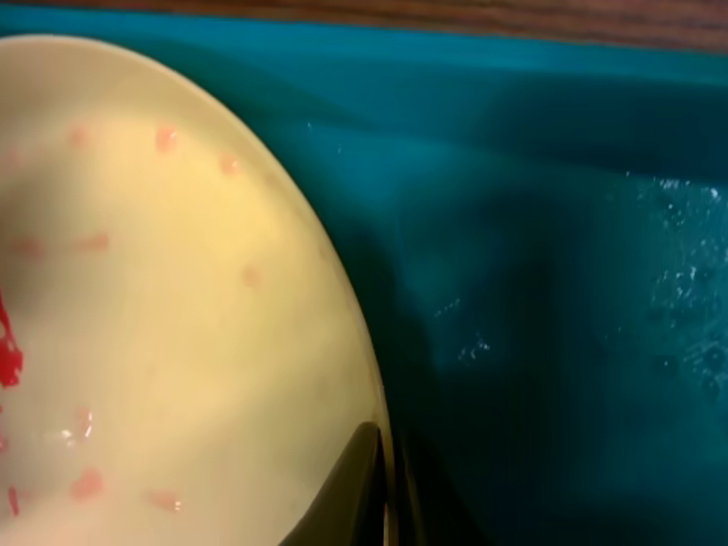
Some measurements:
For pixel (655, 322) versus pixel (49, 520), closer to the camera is pixel (655, 322).
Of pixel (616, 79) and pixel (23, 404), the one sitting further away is pixel (23, 404).
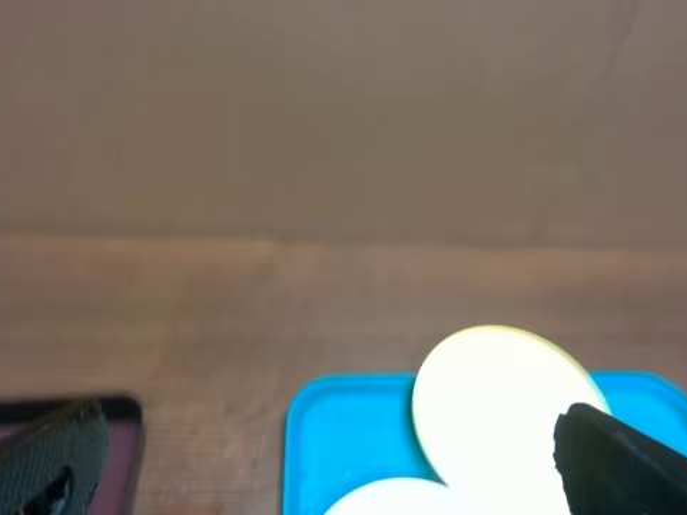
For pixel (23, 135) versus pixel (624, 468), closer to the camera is pixel (624, 468).
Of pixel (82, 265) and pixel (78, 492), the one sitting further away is pixel (82, 265).
